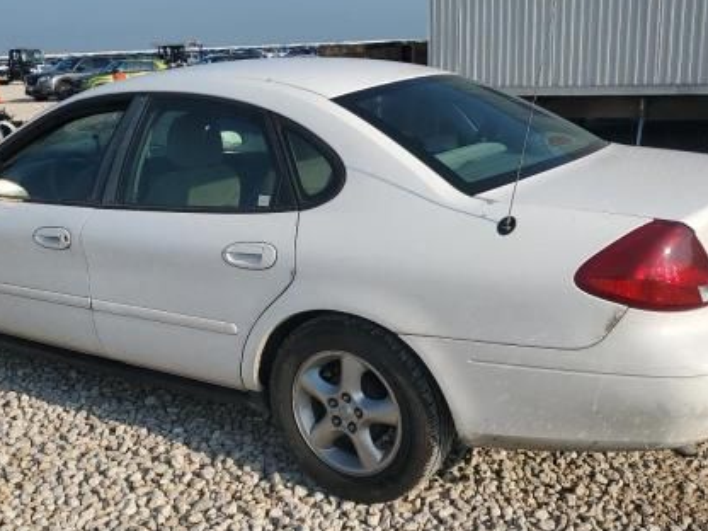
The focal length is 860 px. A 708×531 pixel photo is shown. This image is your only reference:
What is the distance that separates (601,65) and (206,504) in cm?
947

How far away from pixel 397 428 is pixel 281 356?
51 centimetres

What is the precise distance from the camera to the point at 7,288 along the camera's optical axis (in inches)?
160

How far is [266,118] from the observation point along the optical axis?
11.0 feet

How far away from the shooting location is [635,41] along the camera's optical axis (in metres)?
11.0

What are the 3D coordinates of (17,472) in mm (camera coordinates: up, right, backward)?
(-877, -1424, -3558)

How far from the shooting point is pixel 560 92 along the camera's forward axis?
11685 millimetres

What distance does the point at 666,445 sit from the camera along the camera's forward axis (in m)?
2.76

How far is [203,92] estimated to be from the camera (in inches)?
141

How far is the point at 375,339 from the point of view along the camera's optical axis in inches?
117

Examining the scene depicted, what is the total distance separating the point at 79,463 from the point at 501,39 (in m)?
9.65

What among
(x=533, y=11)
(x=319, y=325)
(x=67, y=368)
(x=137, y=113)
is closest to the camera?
(x=319, y=325)

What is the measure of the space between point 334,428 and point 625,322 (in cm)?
114

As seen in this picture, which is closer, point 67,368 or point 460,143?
point 460,143

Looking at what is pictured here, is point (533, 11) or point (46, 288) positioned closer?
point (46, 288)

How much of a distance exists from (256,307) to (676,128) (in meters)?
11.0

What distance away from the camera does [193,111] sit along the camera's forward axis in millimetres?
3589

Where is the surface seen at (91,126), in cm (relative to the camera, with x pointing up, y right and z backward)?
(64, -121, -392)

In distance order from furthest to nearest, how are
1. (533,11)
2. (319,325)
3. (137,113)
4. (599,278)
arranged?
(533,11) → (137,113) → (319,325) → (599,278)

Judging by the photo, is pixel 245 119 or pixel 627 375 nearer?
pixel 627 375

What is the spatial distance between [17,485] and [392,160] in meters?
2.01

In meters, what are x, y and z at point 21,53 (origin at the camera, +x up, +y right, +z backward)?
(11.17, -17.51, -44.58)

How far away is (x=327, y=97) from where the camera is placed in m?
3.32
